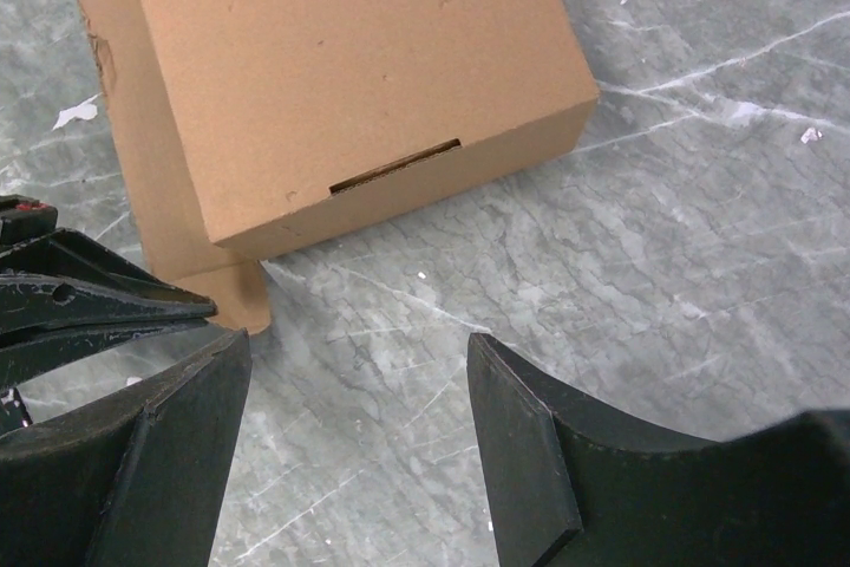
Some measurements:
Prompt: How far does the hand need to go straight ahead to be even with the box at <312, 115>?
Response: ~12.3 cm

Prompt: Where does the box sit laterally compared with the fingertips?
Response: Left by 2.5 cm

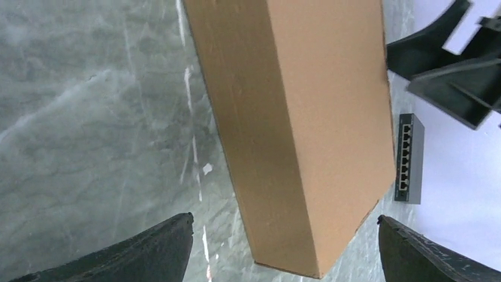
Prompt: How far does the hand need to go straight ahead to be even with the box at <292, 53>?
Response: ~9.4 cm

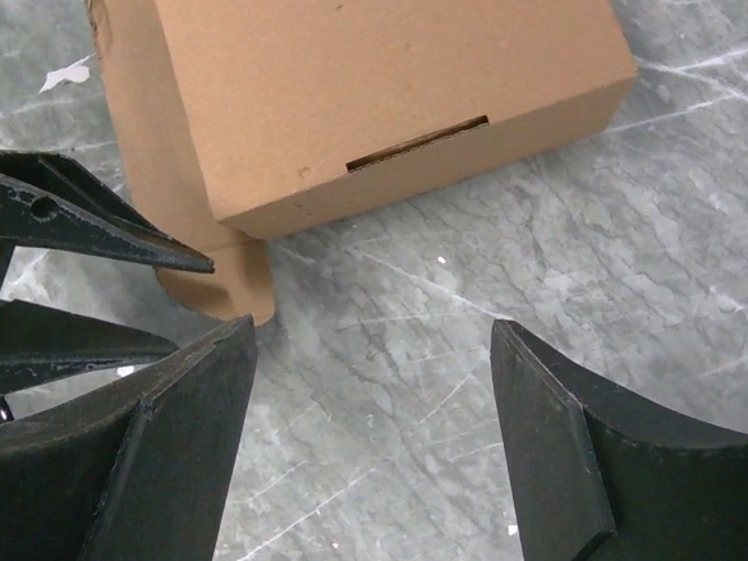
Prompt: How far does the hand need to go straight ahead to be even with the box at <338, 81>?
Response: ~12.4 cm

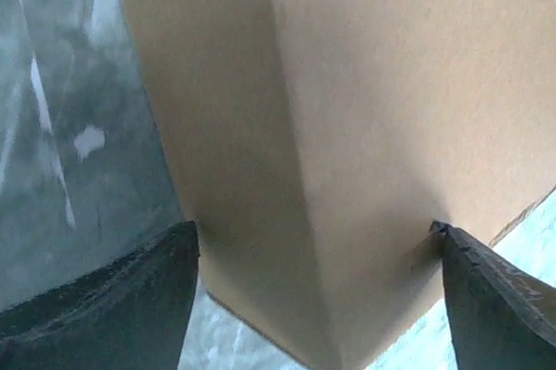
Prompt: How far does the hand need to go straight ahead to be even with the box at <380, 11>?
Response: ~1.6 cm

